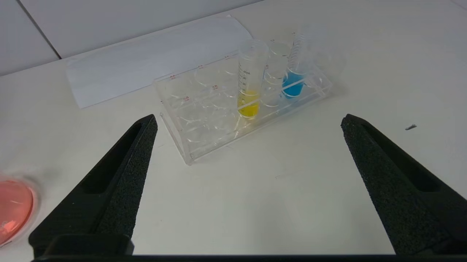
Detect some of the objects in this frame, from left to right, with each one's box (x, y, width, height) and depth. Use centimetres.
1. white paper sheet: [66, 17, 186, 91], 35.6 cm
2. tube with yellow liquid: [237, 40, 32, 78], 22.9 cm
3. tube with blue liquid: [282, 26, 32, 73], 28.8 cm

